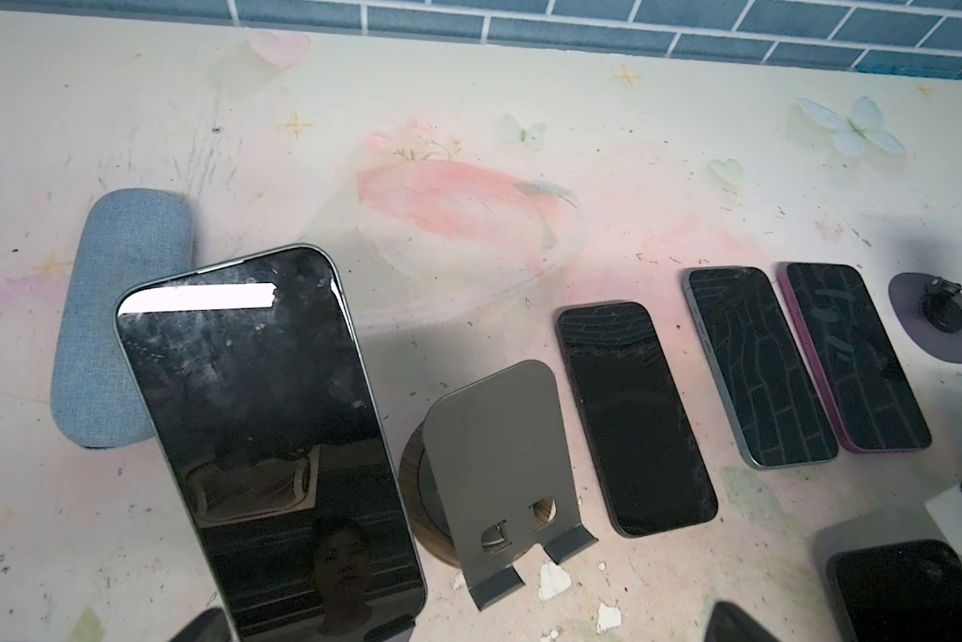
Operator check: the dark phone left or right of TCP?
Left, no doubt.

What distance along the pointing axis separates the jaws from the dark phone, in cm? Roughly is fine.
Still 8 cm.

